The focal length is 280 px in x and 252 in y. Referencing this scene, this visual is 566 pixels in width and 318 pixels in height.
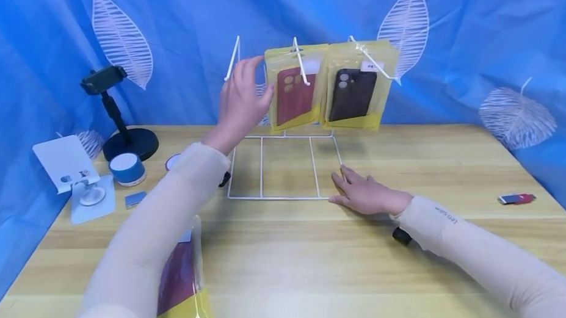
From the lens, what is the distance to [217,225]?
55.4 cm

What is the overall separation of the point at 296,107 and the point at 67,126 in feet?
1.586

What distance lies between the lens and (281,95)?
0.534m

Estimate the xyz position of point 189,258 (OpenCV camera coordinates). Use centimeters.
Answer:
(-16.0, 18.7, 49.4)

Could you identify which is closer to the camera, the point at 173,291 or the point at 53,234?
the point at 173,291

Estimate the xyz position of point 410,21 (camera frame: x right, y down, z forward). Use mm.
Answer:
(272, -327, 594)

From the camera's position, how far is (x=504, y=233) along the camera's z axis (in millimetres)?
547

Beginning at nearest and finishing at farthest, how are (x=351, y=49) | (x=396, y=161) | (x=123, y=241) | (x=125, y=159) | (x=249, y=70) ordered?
1. (x=123, y=241)
2. (x=249, y=70)
3. (x=351, y=49)
4. (x=125, y=159)
5. (x=396, y=161)

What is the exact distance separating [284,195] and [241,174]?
0.115m

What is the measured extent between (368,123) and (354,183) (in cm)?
14.7

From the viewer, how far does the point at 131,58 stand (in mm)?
607

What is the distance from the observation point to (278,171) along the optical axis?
0.654 meters

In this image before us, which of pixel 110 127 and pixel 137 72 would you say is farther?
pixel 110 127

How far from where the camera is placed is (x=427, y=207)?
45.3cm

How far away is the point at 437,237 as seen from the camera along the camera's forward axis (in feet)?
1.456

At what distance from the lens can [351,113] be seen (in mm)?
603

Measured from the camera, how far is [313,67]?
51.6 centimetres

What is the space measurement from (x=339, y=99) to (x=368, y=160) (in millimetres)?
197

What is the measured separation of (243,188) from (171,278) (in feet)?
0.740

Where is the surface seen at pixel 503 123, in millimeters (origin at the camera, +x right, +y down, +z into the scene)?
(568, -103, 752)

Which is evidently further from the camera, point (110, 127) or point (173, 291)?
point (110, 127)

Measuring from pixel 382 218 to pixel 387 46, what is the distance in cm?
36.1

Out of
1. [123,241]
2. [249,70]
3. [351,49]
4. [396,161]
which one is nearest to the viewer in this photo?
[123,241]
